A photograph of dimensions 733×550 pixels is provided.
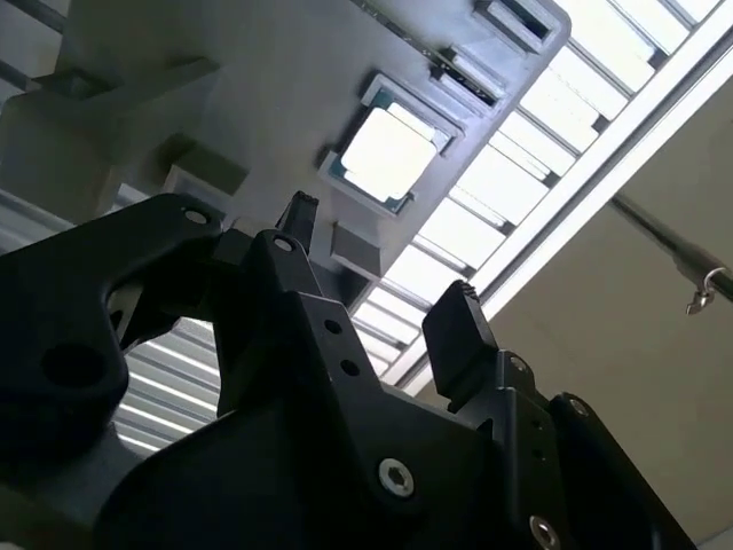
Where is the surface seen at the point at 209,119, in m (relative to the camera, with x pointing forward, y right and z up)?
(0.251, -0.087, 0.086)

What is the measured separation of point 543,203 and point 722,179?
1.188 meters

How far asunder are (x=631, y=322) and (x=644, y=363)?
0.196 m

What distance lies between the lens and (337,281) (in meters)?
0.298

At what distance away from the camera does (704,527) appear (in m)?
2.005

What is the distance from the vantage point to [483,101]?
225 mm

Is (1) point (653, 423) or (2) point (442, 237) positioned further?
(1) point (653, 423)

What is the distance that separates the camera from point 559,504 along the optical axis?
74 millimetres

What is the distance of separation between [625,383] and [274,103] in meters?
1.636

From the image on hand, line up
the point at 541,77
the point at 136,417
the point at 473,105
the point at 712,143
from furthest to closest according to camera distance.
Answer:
the point at 712,143, the point at 136,417, the point at 541,77, the point at 473,105

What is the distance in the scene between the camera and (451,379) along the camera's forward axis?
12.9cm

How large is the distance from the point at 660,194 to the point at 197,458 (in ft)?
4.522

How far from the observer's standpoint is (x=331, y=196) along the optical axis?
0.902ft

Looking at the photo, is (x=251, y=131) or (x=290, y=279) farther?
(x=251, y=131)

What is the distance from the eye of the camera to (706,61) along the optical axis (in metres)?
0.243

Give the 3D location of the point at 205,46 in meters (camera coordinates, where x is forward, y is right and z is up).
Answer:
(0.232, -0.083, 0.117)

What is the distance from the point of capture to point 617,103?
0.254 m

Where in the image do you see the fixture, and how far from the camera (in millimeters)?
[230, 80], 241 millimeters
